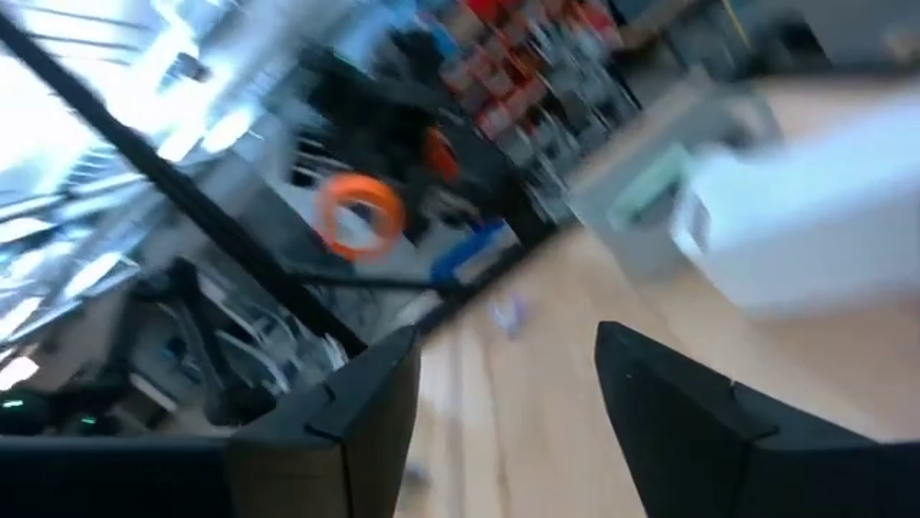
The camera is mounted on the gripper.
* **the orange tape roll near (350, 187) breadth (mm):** 64
